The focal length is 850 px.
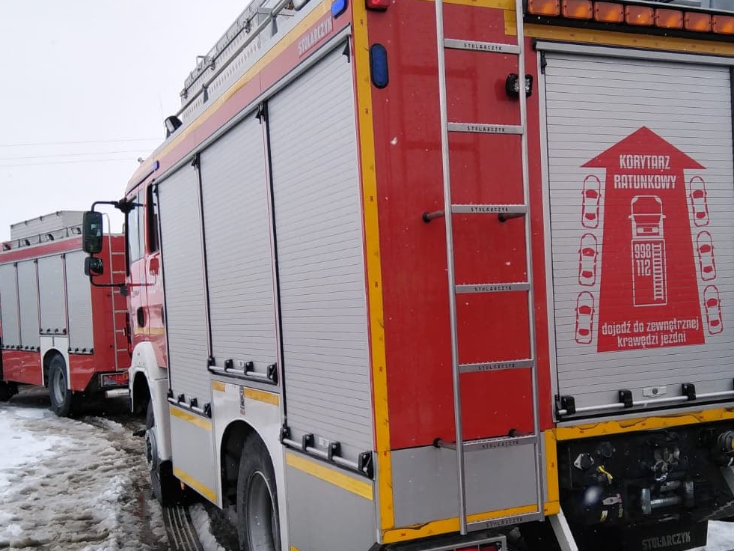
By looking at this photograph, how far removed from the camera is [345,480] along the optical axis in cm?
378

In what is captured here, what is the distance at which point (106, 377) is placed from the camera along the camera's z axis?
49.3 feet

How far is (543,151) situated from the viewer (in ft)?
12.7

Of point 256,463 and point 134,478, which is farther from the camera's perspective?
point 134,478

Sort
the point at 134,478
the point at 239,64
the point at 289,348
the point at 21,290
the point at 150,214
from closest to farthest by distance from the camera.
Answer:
the point at 289,348
the point at 239,64
the point at 150,214
the point at 134,478
the point at 21,290

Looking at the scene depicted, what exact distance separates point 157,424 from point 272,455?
330cm

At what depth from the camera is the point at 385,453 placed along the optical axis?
11.4ft

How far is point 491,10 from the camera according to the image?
12.4ft

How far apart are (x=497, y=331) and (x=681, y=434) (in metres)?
1.18

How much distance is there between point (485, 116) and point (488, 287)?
2.50ft

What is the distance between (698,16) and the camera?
13.4 ft

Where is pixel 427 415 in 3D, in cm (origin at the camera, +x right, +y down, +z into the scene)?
(26, 59, 355)

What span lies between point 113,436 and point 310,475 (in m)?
9.90

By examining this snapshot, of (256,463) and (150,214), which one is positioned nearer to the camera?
(256,463)

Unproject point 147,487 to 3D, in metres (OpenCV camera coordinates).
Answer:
(-2.38, 2.32, 9.35)

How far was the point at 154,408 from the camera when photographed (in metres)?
7.77

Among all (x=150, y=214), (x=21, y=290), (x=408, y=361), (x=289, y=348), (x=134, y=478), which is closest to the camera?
(x=408, y=361)

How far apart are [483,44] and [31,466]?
916 centimetres

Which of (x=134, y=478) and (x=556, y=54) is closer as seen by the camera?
(x=556, y=54)

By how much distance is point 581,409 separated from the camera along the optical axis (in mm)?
3832

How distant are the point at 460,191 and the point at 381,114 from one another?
1.51ft

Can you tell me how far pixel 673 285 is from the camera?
4.06 metres

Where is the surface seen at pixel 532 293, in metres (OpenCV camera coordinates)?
(0.71, 0.08, 3.62)
